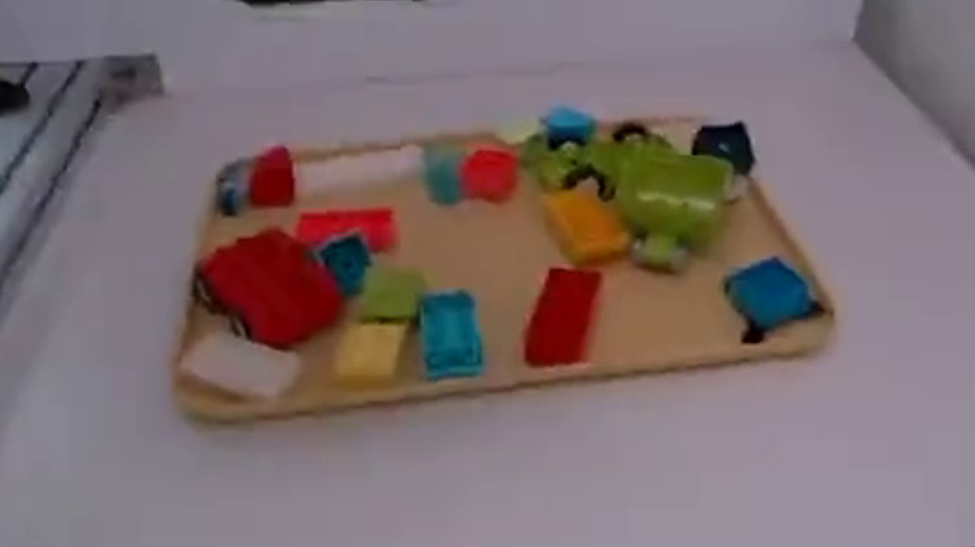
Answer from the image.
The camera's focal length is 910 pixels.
Would you mind estimating how wide the orange block @ x=591, y=235 is? About 39 mm
Does the pale yellow block @ x=369, y=346 surpass 17 mm in width? Yes
Pick the nearer of the pale yellow block @ x=369, y=346 and the orange block @ x=591, y=235. The pale yellow block
